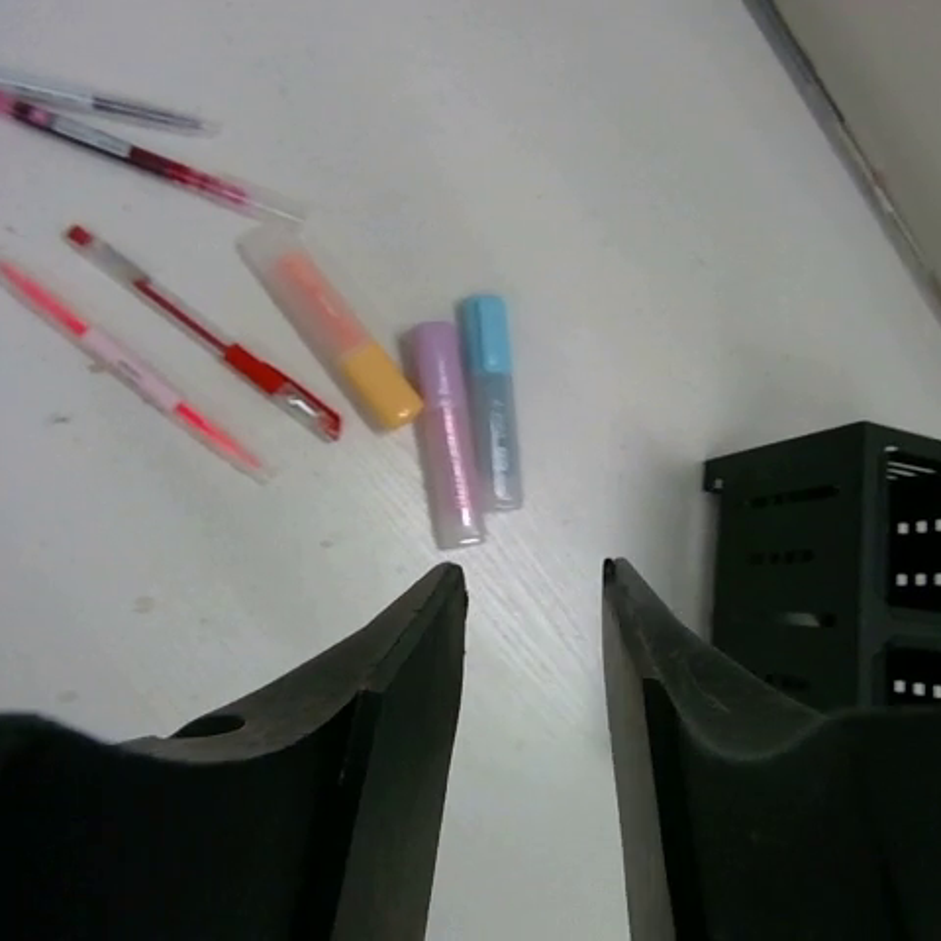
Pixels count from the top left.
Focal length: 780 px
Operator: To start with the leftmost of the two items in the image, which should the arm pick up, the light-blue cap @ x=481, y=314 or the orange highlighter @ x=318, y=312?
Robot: the orange highlighter
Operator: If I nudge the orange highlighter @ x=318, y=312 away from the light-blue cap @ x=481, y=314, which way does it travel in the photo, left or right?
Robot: left
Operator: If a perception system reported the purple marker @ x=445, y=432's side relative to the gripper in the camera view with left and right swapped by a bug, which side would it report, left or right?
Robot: right
